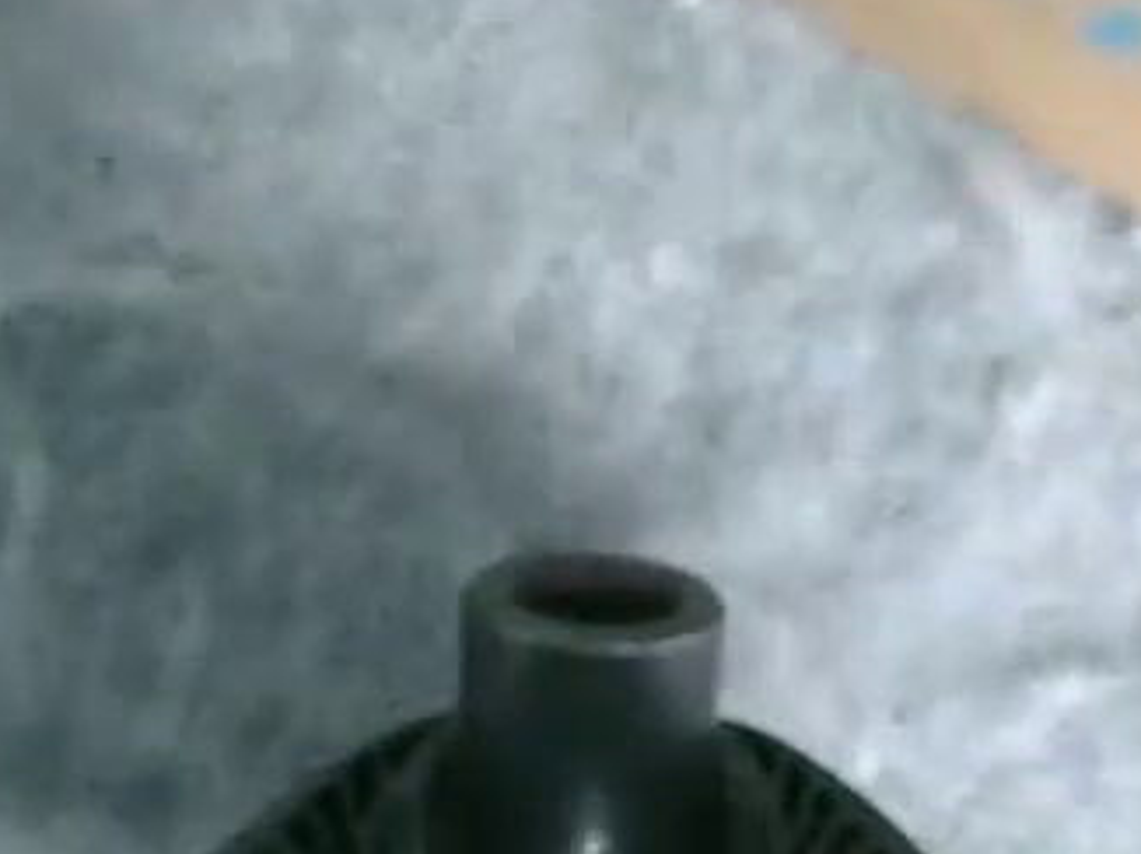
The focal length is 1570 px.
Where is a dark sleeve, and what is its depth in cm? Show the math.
Position in the image: (596, 680)
Endpoints: (421, 824), (736, 824)
Size in pixels = 736 - 421 = 315 px
Actual size ~ 2.3 cm
Distance = focal length * actual size / size in pixels = 1570 * 2.3 / 315 = 11.5 cm
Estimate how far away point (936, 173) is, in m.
0.145
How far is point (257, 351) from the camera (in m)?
0.134
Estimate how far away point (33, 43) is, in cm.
13.4
